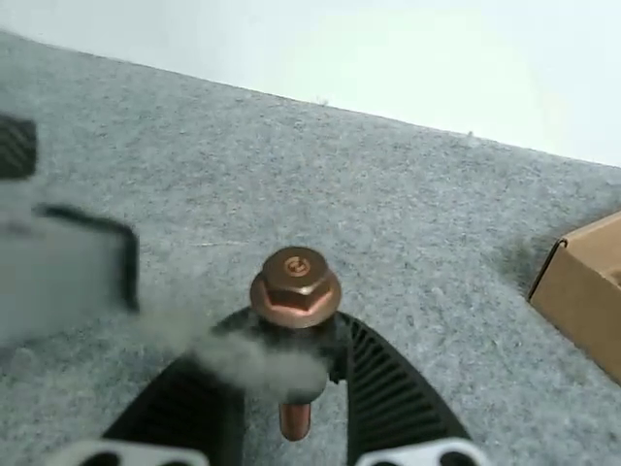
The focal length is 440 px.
1. If I drew a straight line from the bolt located at (295, 287) to the point at (122, 342), how long would it be in centimetres? Answer in JSON.
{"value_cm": 18.2}
2. If I drew a straight line from the point at (544, 85) to the point at (530, 169), how long would it be in centimetres? Answer in JSON.
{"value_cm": 7.4}
3. If I drew a straight line from the point at (482, 202) to the point at (459, 122), how long would it be in centimetres? Answer in JSON.
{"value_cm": 11.7}
4. If I drew a straight line from the point at (367, 259) to the point at (17, 82), how long would it be in centimetres? Answer in JSON.
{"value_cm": 45.2}
5. whats closer to the camera the point at (17, 82) or the bolt located at (295, 287)
Answer in JSON.
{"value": "bolt located at (295, 287)"}
6. How much distance separates the camera from the point at (530, 169) in centimetres? Answer in JSON.
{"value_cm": 38.0}
7. What's the range from the camera to the point at (367, 259) in centimetres? Answer in JSON.
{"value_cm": 28.8}
8. Looking at this photo, is the point at (122, 342) or the point at (544, 85) farther from where the picture was taken? Answer in JSON.
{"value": "point at (544, 85)"}
